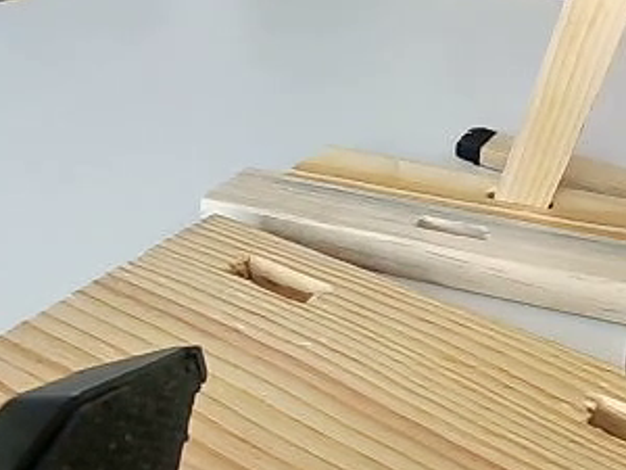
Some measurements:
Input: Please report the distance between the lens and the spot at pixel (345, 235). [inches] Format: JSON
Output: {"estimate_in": 11}
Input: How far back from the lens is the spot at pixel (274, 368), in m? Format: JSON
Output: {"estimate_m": 0.20}
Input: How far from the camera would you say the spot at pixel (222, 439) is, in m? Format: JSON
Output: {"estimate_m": 0.17}
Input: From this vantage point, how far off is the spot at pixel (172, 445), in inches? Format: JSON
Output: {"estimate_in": 4}
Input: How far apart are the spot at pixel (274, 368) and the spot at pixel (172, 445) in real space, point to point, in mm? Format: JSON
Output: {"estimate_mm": 110}
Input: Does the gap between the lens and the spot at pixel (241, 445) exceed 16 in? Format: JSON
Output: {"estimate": false}
